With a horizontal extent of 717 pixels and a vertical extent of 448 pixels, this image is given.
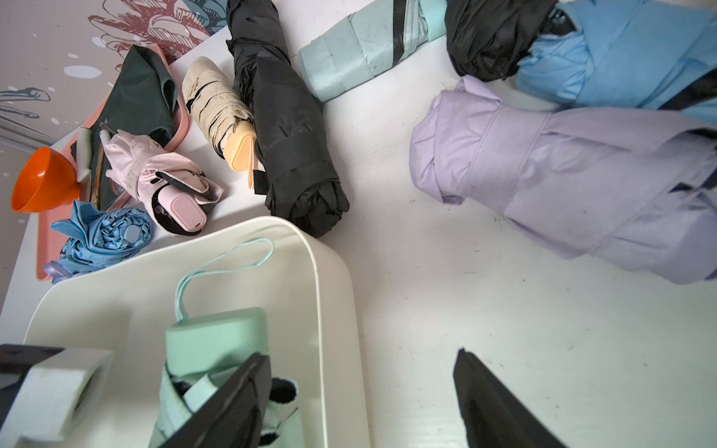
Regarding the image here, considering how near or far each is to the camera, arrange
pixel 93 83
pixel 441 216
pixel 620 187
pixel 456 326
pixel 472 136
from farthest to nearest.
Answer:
pixel 93 83, pixel 441 216, pixel 456 326, pixel 472 136, pixel 620 187

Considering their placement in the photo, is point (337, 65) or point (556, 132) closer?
point (556, 132)

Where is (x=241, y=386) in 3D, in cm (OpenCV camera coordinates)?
(-3.8, 4.9, 8.0)

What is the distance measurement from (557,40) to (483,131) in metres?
0.075

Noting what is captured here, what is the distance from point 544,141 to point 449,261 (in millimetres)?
98

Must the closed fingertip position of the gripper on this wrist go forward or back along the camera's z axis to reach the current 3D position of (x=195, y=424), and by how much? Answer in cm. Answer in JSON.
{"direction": "back", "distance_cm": 3.1}

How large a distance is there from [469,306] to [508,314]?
0.026 m

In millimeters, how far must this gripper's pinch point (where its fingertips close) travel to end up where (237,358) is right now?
73

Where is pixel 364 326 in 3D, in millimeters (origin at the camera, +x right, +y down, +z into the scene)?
(4, 83, 213)

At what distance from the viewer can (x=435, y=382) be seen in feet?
0.603

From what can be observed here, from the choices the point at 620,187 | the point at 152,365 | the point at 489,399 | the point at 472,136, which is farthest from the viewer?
the point at 152,365

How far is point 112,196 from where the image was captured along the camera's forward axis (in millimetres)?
408

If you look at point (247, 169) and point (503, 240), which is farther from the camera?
point (247, 169)

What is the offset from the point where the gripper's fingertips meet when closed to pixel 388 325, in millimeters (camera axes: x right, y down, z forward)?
(23, 29, 111)

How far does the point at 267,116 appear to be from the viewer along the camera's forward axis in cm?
23.6

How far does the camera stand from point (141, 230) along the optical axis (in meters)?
0.338

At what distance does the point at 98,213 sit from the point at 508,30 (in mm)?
498

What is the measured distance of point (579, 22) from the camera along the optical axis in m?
0.158

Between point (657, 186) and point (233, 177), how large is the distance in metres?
0.368

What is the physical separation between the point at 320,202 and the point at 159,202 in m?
0.206

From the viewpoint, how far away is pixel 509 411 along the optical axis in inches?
2.51

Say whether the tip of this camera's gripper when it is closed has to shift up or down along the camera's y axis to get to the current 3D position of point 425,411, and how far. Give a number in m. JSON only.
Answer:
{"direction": "down", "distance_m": 0.078}

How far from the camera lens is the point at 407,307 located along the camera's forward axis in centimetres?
20.4

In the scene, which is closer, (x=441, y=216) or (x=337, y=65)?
(x=441, y=216)

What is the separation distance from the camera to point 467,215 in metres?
0.205

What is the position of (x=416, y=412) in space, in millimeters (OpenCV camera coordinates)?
(42, 131, 184)

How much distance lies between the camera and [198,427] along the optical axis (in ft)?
0.207
